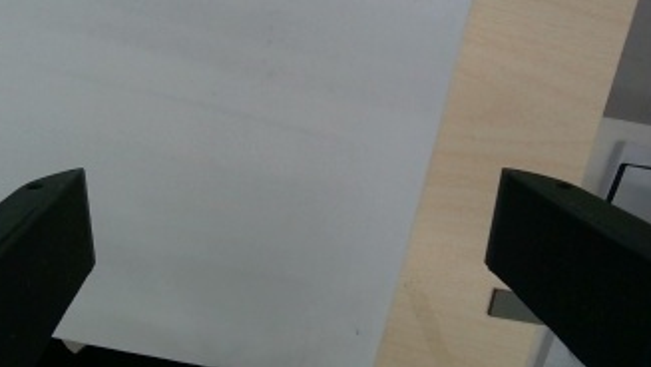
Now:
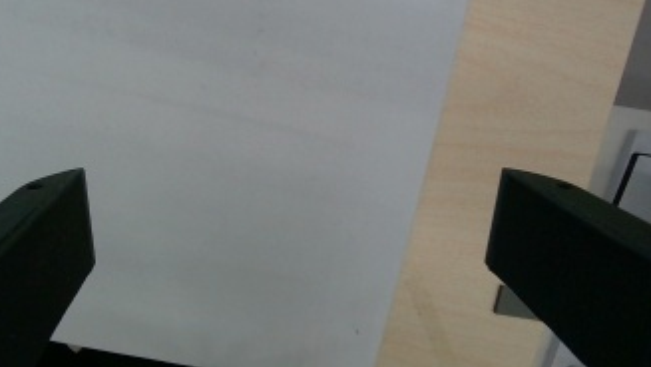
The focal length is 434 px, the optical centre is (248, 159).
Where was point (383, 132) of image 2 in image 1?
[385, 140]
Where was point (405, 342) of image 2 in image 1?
[403, 343]
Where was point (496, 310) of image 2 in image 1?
[490, 312]
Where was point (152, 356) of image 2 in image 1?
[158, 354]
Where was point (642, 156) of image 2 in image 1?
[629, 166]
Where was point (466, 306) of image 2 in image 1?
[462, 308]
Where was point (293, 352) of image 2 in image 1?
[296, 351]
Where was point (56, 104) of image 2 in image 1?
[71, 109]
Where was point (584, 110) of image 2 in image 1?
[575, 122]
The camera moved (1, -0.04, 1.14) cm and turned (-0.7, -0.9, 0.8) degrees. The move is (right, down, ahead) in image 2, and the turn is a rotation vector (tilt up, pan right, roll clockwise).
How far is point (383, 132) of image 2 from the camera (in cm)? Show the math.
Same point in image 1: (385, 140)
Lens distortion: small
Without the rotation = (385, 140) rotated by (0.7, 0.9, -0.8) degrees = (392, 133)
Parallax in x = 392 - 383 = 9 px, too small to triangulate
Estimated depth: about 28.9 cm
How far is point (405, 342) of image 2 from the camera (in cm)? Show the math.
Same point in image 1: (403, 343)
Lens distortion: small
Without the rotation = (403, 343) rotated by (0.7, 0.9, -0.8) degrees = (412, 336)
Parallax in x = 412 - 405 = 7 px, too small to triangulate
Estimated depth: about 33.2 cm
